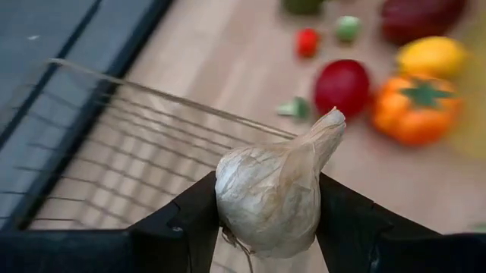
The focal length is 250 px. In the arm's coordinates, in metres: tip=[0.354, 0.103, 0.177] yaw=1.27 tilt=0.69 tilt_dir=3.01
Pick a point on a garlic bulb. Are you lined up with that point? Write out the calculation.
Garlic bulb: at (275, 189)
Where the gripper would land if lowered straight down: (268, 181)
Error right in the picture ~ 0.003 m
Error up in the picture ~ -0.006 m
Picture right, in the arm's axes = (cos(yaw), sin(yaw)) = (cos(1.27), sin(1.27)) = (0.296, 0.955)
Picture up, in the arm's axes = (-sin(yaw), cos(yaw)) = (-0.955, 0.296)
Move = error right * picture right + error up * picture up = 0.003 * (0.296, 0.955) + (-0.006) * (-0.955, 0.296) = (0.007, 0.001) m
New position = tip + move = (0.354, 0.103) + (0.007, 0.001) = (0.361, 0.104) m
Distance to move = sqrt(0.007**2 + 0.001**2) = 0.007 m
Lined up (within 0.02 m)? 0.007 < 0.02, so yes
